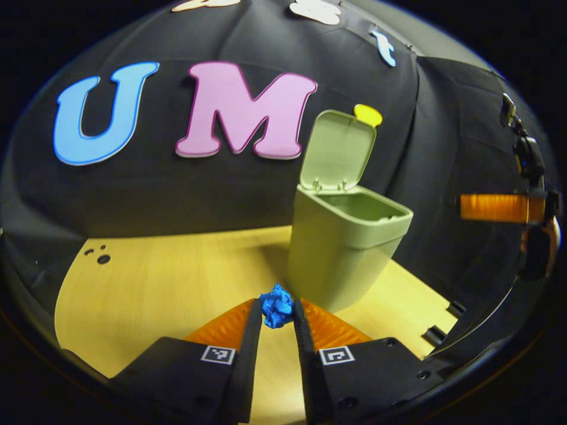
- distance from camera to the point at 355,226: 25 cm
- 3D dist the point at 179,291 to the point at 327,240: 36 cm
- line length the point at 316,326 to the point at 146,111: 52 cm
- the point at 324,326 distance from viewpoint: 9 cm
- range the point at 226,272 to the point at 324,326: 42 cm
- the point at 179,291 z-depth: 36 cm
- sensor-to-point at 146,111 distance: 29 cm
